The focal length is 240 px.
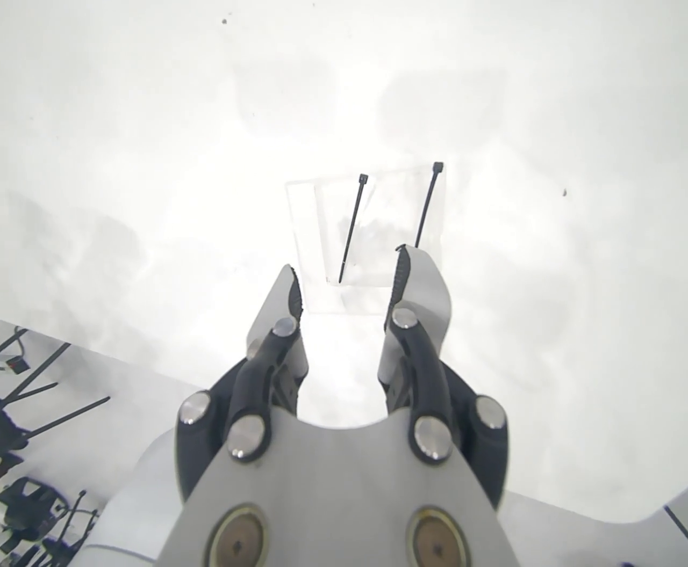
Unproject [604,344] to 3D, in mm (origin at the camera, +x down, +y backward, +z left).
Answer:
(60, -182, -185)

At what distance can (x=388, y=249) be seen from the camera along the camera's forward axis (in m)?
0.192

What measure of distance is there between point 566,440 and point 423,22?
34.5 centimetres

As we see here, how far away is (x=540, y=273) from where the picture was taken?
17.2 centimetres

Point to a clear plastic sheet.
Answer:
(303, 215)

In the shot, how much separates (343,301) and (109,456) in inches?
143.27

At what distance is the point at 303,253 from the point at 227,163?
0.306 ft

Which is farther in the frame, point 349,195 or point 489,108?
point 349,195

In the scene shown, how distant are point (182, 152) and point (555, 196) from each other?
279 millimetres

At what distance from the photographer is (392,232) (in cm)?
18.6

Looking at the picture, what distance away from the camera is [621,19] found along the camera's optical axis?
11.9cm

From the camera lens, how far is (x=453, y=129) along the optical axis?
152 millimetres

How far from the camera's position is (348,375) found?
248 millimetres

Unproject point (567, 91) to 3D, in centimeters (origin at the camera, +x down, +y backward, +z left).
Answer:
(-9.8, -13.4, -11.6)

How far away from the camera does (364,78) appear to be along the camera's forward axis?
0.151 meters

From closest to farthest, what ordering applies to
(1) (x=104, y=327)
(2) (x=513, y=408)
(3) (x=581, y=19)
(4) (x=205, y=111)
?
(3) (x=581, y=19), (4) (x=205, y=111), (2) (x=513, y=408), (1) (x=104, y=327)

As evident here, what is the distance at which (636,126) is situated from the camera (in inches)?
5.27
